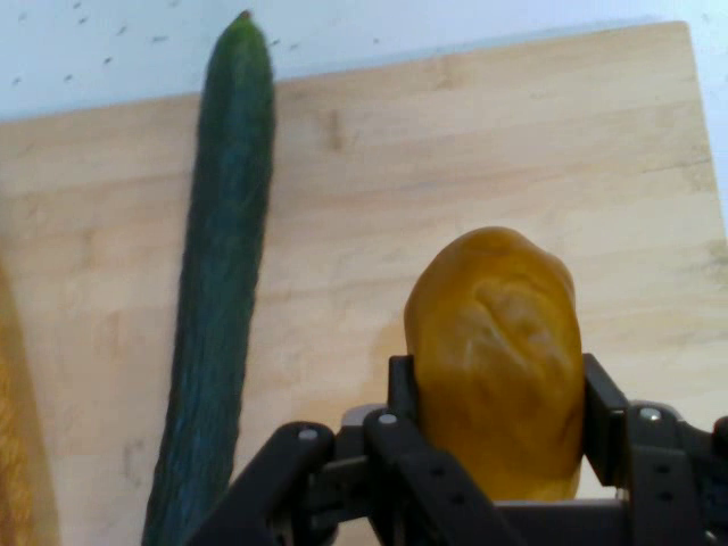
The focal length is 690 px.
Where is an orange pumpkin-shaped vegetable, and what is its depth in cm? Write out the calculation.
Location: (494, 340)
Edge pixels: (415, 374), (581, 358)
Apparent size = sqrt((581 - 415)^2 + (374 - 358)^2) = 167 px
Real size ≈ 3.9 cm
Depth = focal length * real size / apparent size = 690 * 3.9 / 167 = 16.1 cm
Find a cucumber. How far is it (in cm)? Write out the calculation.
Location: (236, 122)
Edge pixels: (180, 276), (255, 286)
Apparent size = sqrt((255 - 180)^2 + (286 - 276)^2) = 76 px
Real size ≈ 3.6 cm
Depth = focal length * real size / apparent size = 690 * 3.6 / 76 = 32.7 cm
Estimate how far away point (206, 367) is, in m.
0.33
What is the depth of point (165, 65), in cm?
42.0
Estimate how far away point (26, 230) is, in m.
0.39
